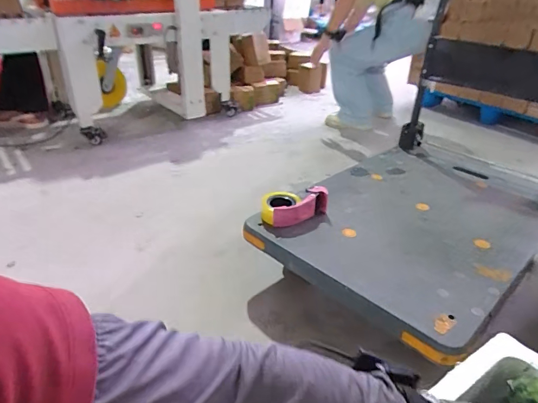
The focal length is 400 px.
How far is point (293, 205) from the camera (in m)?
0.984
